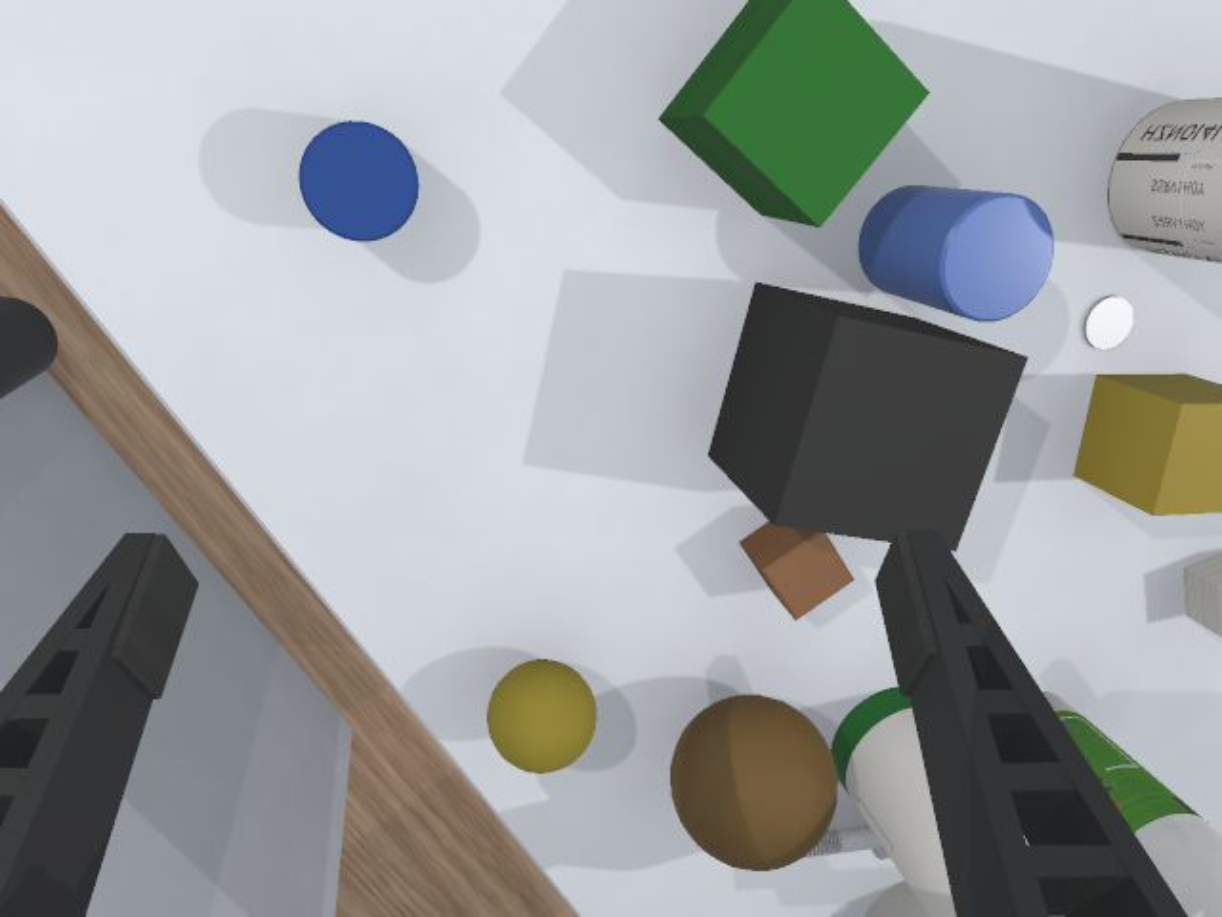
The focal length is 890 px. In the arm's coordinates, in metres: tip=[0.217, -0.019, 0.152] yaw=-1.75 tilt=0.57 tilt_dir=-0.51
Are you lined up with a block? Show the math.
Block: at (795, 106)
Spot straight below the gripper: (460, 311)
Gap right in the picture ≈ 0.092 m
Gap up in the picture ≈ 0.061 m
Picture right, in the arm's axes = (cos(yaw), sin(yaw)) = (cos(-1.75), sin(-1.75)) = (-0.178, -0.984)
Picture up, in the arm's axes = (-sin(yaw), cos(yaw)) = (0.984, -0.178)
Move = gap right × picture right + gap up × picture up = 0.092 × (-0.178, -0.984) + 0.061 × (0.984, -0.178) = (0.044, -0.101) m
Goal = tip + move = (0.217, -0.019) + (0.044, -0.101) = (0.261, -0.120) m
Length of the move = √(0.044² + (-0.101)²) = 0.110 m
Lined up (within 0.02 m)? 0.110 ≥ 0.02, so no
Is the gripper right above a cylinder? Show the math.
Cylinder: at (358, 180)
Spot straight below the gripper: (460, 311)
Gap right in the picture ≈ -0.027 m
Gap up in the picture ≈ 0.042 m
Picture right, in the arm's axes = (cos(yaw), sin(yaw)) = (cos(-1.75), sin(-1.75)) = (-0.178, -0.984)
Picture up, in the arm's axes = (-sin(yaw), cos(yaw)) = (0.984, -0.178)
Move = gap right × picture right + gap up × picture up = -0.027 × (-0.178, -0.984) + 0.042 × (0.984, -0.178) = (0.046, 0.019) m
Goal = tip + move = (0.217, -0.019) + (0.046, 0.019) = (0.263, 0.000) m
Length of the move = √(0.046² + 0.019²) = 0.050 m
Lined up (within 0.02 m)? 0.050 ≥ 0.02, so no
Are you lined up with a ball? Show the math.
Ball: at (541, 717)
Spot straight below the gripper: (460, 311)
Gap right in the picture ≈ 0.018 m
Gap up in the picture ≈ -0.134 m
Picture right, in the arm's axes = (cos(yaw), sin(yaw)) = (cos(-1.75), sin(-1.75)) = (-0.178, -0.984)
Picture up, in the arm's axes = (-sin(yaw), cos(yaw)) = (0.984, -0.178)
Move = gap right × picture right + gap up × picture up = 0.018 × (-0.178, -0.984) + (-0.134) × (0.984, -0.178) = (-0.135, 0.006) m
Goal = tip + move = (0.217, -0.019) + (-0.135, 0.006) = (0.082, -0.013) m
Length of the move = √((-0.135)² + 0.006²) = 0.135 m
Lined up (within 0.02 m)? 0.135 ≥ 0.02, so no
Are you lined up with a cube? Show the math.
Cube: at (860, 417)
Spot straight below the gripper: (460, 311)
Gap right in the picture ≈ 0.111 m
Gap up in the picture ≈ -0.024 m
Picture right, in the arm's axes = (cos(yaw), sin(yaw)) = (cos(-1.75), sin(-1.75)) = (-0.178, -0.984)
Picture up, in the arm's axes = (-sin(yaw), cos(yaw)) = (0.984, -0.178)
Move = gap right × picture right + gap up × picture up = 0.111 × (-0.178, -0.984) + (-0.024) × (0.984, -0.178) = (-0.043, -0.105) m
Goal = tip + move = (0.217, -0.019) + (-0.043, -0.105) = (0.174, -0.124) m
Length of the move = √((-0.043)² + (-0.105)²) = 0.113 m
Lined up (within 0.02 m)? 0.113 ≥ 0.02, so no
